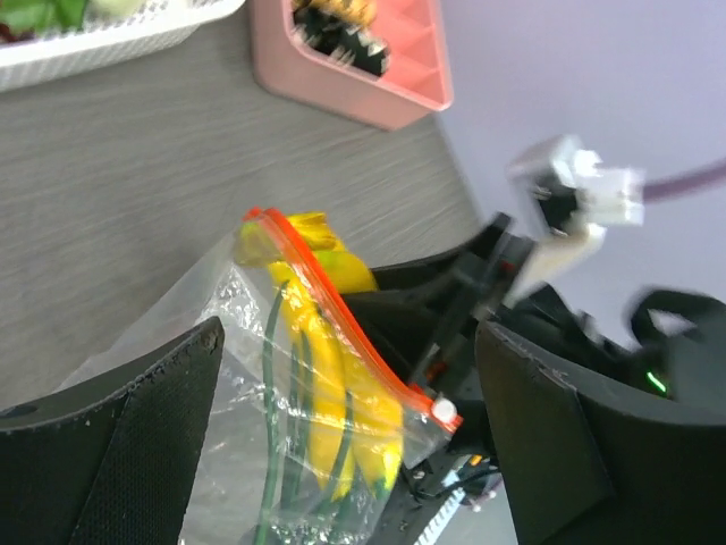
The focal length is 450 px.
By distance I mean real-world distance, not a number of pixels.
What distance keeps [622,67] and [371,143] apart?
316mm

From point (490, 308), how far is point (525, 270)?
0.025 metres

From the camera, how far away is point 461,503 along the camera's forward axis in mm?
541

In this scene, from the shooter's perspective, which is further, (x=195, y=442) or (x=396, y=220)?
(x=396, y=220)

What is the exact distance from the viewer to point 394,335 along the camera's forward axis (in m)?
0.267

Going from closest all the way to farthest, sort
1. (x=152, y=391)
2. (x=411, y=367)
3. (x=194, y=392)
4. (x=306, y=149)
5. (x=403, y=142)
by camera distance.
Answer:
(x=152, y=391), (x=194, y=392), (x=411, y=367), (x=306, y=149), (x=403, y=142)

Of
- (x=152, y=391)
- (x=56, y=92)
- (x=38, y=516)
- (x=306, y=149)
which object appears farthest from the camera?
(x=306, y=149)

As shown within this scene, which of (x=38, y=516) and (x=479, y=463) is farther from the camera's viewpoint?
(x=479, y=463)

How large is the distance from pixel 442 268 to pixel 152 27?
266mm

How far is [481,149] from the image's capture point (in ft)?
2.251

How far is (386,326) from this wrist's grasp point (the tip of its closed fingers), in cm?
12.1

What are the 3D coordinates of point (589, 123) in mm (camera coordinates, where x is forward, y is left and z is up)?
(579, -295, 199)

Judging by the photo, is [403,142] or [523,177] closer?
[523,177]

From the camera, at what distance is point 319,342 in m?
0.255

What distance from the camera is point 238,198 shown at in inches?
16.99

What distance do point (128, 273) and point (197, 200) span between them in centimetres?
9.1

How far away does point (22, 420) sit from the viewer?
0.066 meters

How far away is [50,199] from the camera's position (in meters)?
0.329

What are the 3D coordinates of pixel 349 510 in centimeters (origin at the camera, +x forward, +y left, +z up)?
(28.0, 0.9, -14.9)

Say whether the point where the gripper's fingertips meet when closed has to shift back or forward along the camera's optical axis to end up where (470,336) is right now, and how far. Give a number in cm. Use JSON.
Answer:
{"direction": "forward", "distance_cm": 7.9}

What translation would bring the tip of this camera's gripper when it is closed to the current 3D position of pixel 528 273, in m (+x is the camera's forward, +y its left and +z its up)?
(0.063, -0.082, 0.019)

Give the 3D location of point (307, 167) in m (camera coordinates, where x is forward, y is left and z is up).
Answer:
(0.495, 0.063, 0.119)

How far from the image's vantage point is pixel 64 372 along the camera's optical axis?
31.3cm

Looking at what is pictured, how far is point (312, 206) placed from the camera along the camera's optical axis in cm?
48.8

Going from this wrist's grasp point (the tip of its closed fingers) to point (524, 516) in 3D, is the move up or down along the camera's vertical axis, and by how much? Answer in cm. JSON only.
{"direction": "down", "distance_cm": 4.1}

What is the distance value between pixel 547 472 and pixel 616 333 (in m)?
0.675

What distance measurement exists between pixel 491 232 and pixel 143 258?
0.909 feet
